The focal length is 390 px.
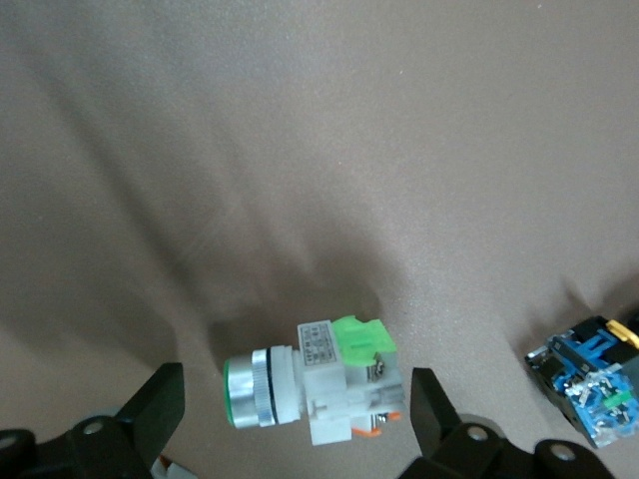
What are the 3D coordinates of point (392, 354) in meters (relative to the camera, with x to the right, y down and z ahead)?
(0.026, 0.040, 0.141)

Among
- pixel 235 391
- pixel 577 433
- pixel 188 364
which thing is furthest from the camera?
pixel 577 433

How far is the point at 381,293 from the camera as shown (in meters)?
0.160

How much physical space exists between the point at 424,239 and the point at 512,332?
62 millimetres

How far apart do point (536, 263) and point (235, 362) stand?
0.432ft

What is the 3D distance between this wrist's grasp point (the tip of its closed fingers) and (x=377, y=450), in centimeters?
5.2

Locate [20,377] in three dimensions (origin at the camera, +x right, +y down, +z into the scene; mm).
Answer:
(-118, 52, 150)

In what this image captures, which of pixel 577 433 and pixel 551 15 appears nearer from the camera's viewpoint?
pixel 551 15

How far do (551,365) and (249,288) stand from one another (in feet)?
0.437

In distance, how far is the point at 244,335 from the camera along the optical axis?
157 millimetres

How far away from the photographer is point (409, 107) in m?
0.144

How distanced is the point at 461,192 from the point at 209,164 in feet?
0.321

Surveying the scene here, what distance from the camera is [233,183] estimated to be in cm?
14.3

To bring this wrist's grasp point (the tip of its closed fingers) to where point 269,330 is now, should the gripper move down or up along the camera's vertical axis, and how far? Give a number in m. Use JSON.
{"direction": "up", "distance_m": 0.027}

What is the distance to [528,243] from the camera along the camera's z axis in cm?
16.3

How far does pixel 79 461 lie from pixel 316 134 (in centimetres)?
11.8

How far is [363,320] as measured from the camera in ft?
0.532

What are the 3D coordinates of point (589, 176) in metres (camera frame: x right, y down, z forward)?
(0.111, -0.028, 0.159)

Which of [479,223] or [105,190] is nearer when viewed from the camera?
[105,190]

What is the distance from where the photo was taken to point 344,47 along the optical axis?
5.35 inches

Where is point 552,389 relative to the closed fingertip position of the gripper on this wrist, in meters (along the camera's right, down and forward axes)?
(0.111, 0.002, 0.003)

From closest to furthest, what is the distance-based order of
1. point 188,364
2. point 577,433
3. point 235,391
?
point 235,391
point 188,364
point 577,433

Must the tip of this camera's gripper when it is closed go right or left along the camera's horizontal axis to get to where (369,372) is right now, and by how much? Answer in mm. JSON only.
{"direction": "right", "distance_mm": 27}

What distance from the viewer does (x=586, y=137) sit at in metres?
0.155

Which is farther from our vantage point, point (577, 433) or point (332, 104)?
point (577, 433)

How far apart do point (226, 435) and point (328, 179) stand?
11.9cm

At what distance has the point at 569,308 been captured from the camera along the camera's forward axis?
173 mm
